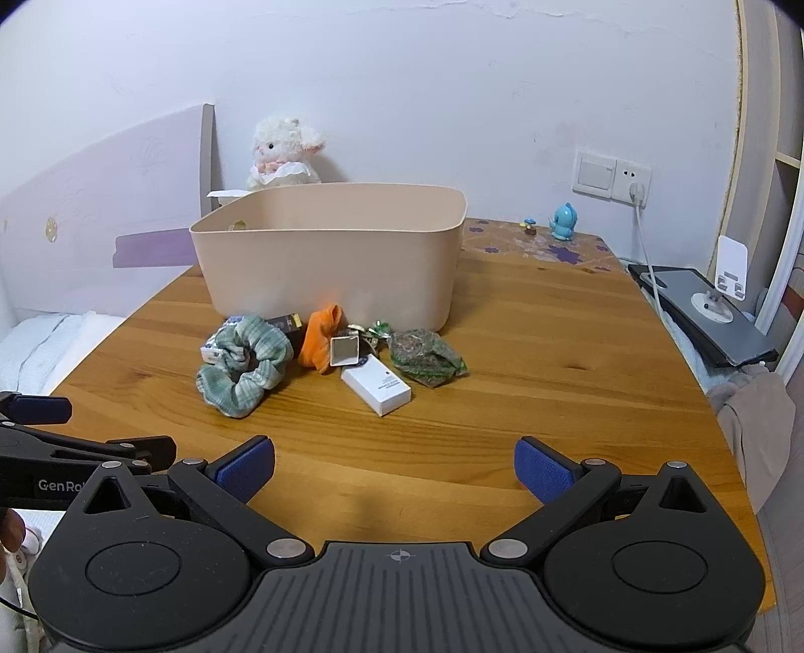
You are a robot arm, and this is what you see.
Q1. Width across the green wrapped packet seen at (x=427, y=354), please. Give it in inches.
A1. That'd be about 1.9 in.

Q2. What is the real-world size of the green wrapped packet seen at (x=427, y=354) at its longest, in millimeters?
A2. Around 68 mm, longest side.

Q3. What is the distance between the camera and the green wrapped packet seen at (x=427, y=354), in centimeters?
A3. Approximately 32.1 cm.

